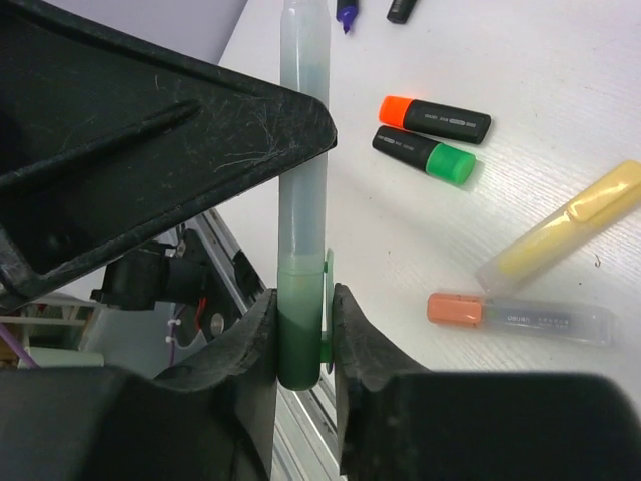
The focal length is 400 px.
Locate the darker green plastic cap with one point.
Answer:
(295,353)

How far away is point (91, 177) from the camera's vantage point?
95 mm

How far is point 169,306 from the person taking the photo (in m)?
0.621

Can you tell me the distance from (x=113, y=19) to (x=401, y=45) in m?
0.451

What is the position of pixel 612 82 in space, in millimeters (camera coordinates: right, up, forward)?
(185, 103, 250)

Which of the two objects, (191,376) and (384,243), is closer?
(191,376)

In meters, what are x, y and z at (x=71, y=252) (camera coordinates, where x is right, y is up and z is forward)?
(-0.061, -0.002, 0.095)

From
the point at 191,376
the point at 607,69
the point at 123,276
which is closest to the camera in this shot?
the point at 191,376

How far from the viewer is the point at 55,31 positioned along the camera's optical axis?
90mm

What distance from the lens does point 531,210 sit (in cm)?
27.2

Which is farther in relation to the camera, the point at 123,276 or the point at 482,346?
the point at 123,276

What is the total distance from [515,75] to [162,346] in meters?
0.581

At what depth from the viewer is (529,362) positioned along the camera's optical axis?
0.255 meters

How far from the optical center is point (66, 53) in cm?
9.2

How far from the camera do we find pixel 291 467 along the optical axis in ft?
1.273

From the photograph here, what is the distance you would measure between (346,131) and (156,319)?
0.444 meters

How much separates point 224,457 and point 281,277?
6.3 cm

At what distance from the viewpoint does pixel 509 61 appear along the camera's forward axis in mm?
302
